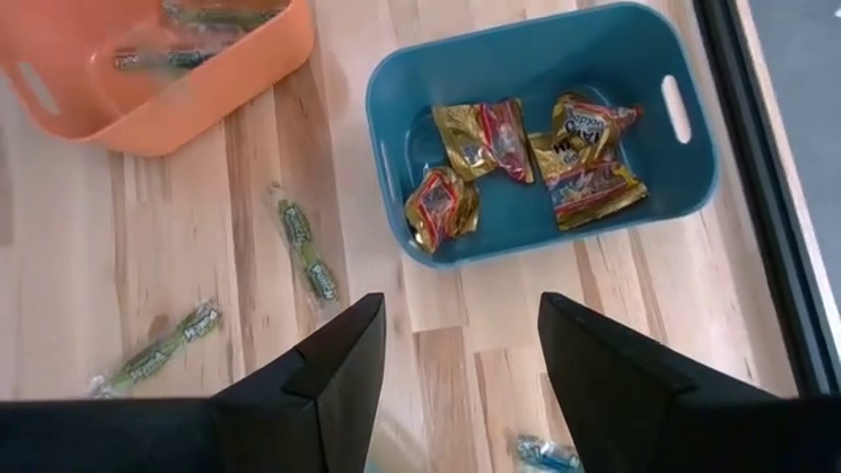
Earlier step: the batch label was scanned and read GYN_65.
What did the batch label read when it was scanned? GYN_65
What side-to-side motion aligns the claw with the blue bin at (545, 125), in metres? 0.083 m to the right
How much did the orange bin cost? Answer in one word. Unknown
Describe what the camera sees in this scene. A wooden surface holds a blue bin with several gold and red wrapped snacks inside and an orange bin with green wrapped sticks in it. More green wrapped sticks lie loose on the wood, and part of a blue wrapped item shows near the bottom. Two black gripper fingers reach in from the lower edge.
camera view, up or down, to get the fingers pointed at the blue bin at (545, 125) up
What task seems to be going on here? Sorting wrapped candies into bins
